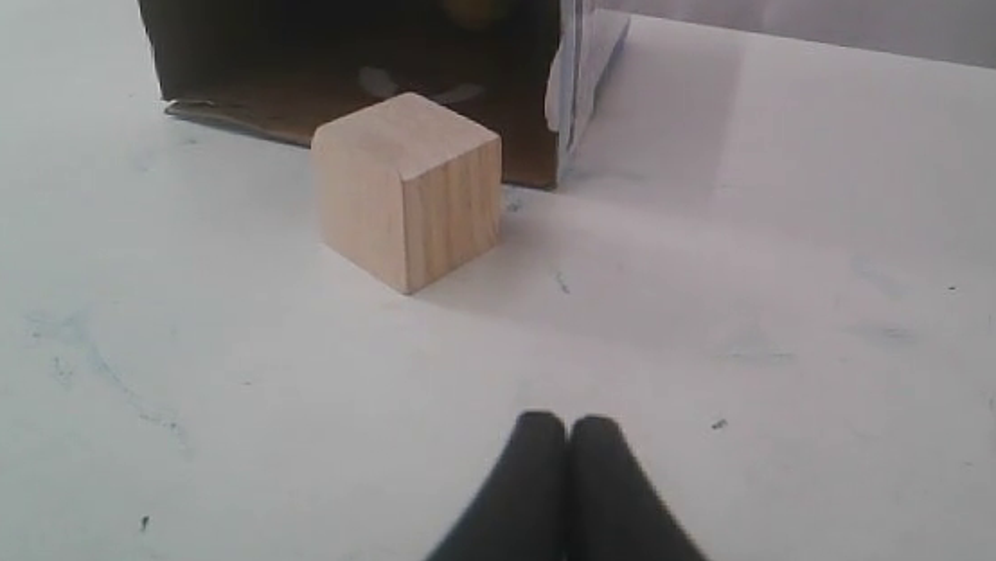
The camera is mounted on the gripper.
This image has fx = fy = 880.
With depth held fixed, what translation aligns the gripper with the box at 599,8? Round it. right 2 centimeters, up 2 centimeters
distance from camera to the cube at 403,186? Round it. 36 centimeters
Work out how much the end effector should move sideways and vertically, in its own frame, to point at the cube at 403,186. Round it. left 6 centimeters, down 3 centimeters
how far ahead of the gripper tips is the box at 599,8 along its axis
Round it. 42 centimeters
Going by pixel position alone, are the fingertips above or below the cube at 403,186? below
